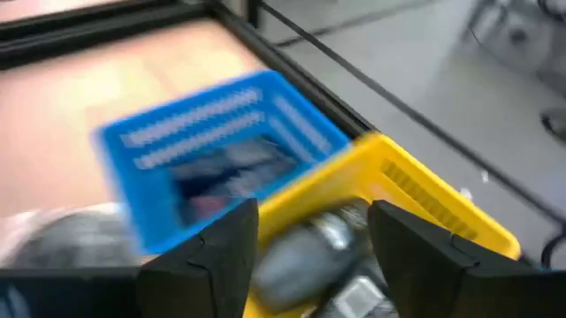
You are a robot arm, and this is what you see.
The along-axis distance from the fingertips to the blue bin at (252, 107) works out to 16 cm.
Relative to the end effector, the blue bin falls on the left.
